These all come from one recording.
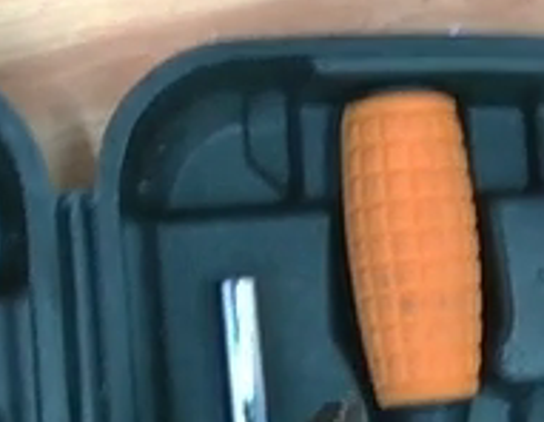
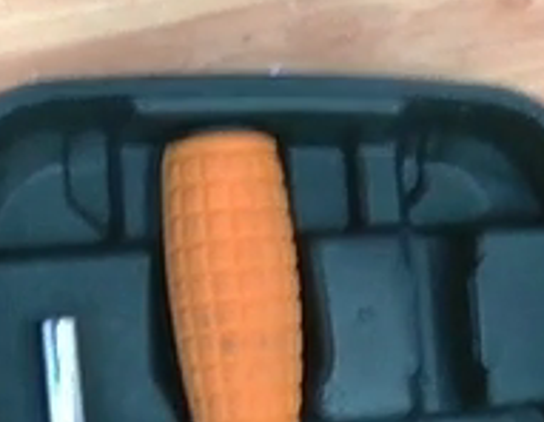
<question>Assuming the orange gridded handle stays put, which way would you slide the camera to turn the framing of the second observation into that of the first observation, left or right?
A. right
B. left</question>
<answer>B.</answer>
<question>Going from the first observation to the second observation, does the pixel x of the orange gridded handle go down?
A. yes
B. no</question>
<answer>A.</answer>
